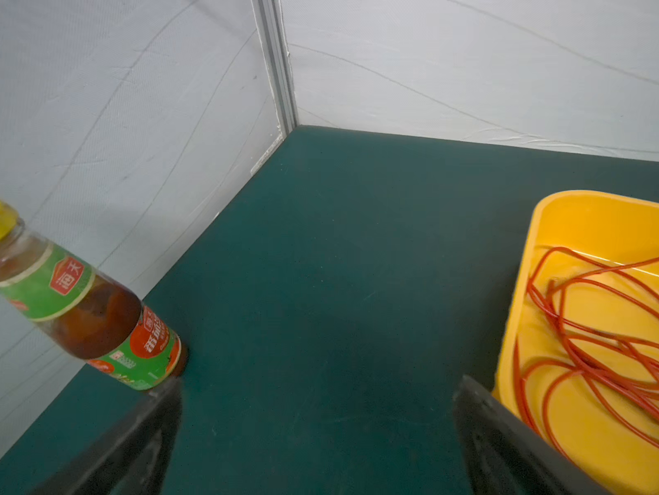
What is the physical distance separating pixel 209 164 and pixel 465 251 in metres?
0.371

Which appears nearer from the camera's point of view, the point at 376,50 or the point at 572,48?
the point at 572,48

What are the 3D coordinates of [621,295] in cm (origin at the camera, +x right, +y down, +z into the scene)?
(26.4, 4.1, 26.7)

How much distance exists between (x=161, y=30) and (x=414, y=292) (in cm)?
39.8

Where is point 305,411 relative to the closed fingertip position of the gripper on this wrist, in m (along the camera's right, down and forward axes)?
(-0.015, 0.080, 0.139)

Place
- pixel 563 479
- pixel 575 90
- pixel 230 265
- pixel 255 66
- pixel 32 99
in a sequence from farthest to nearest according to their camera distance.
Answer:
pixel 255 66 > pixel 575 90 > pixel 230 265 > pixel 32 99 > pixel 563 479

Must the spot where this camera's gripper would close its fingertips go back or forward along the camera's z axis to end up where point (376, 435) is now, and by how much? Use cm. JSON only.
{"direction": "forward", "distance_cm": 12.4}

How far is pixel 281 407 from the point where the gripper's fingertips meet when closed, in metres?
0.166

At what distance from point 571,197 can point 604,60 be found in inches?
8.56

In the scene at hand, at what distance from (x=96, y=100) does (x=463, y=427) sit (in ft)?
1.245

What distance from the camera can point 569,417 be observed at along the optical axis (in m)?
0.215

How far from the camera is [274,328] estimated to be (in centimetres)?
28.4

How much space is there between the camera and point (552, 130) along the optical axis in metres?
0.417

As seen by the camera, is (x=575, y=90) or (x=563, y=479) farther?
(x=575, y=90)

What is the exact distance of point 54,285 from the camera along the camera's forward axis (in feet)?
0.512

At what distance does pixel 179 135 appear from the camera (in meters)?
0.356

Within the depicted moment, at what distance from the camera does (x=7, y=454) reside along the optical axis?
23.2 cm

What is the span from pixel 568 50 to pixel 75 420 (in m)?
0.657

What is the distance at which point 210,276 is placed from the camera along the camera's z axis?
0.336 m

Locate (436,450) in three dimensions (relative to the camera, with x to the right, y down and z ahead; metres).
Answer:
(0.078, 0.138, 0.211)

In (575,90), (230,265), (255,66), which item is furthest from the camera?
(255,66)

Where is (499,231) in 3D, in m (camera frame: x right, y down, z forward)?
(0.196, -0.018, 0.330)

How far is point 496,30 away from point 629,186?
24.6 centimetres

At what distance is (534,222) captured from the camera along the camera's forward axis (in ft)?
0.817

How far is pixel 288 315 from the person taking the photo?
0.956 ft

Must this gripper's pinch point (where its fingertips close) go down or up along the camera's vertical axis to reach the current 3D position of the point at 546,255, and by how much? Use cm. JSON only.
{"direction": "up", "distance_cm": 4.1}

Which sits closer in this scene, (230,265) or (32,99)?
(32,99)
